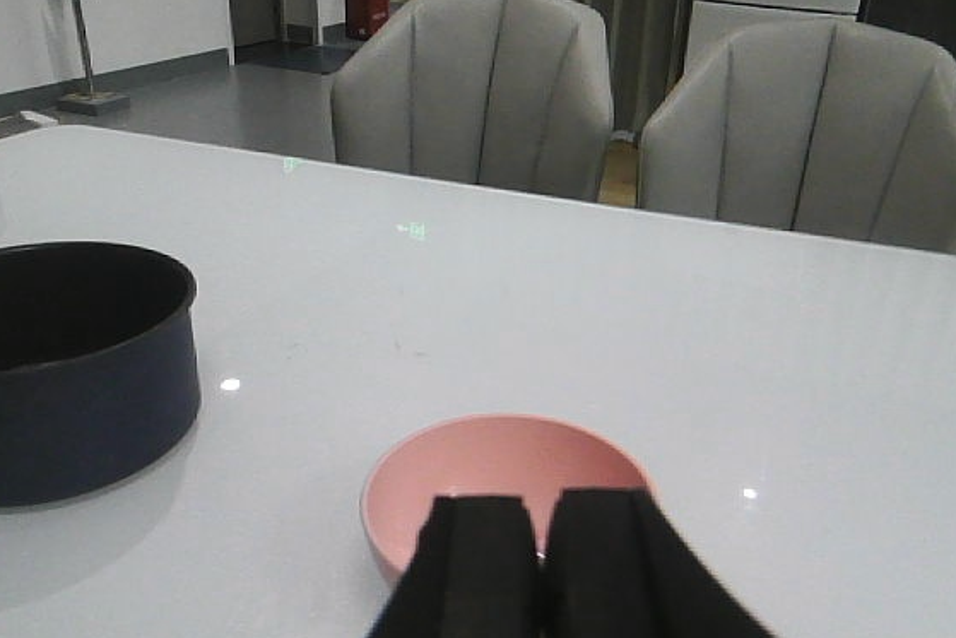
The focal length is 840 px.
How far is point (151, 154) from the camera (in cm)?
101.2
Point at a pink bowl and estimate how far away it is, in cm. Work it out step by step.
Position in the image: (520, 455)
Edge pixels: (361, 514), (627, 456)
Span in the image = √((627 − 361)² + (514 − 456)²) = 272 px
Physical span ≈ 13.2 cm
Depth = focal length × physical span / span in the image = 840 × 13.2 / 272 = 40.8 cm
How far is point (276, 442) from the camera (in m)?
0.510
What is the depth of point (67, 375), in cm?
42.5
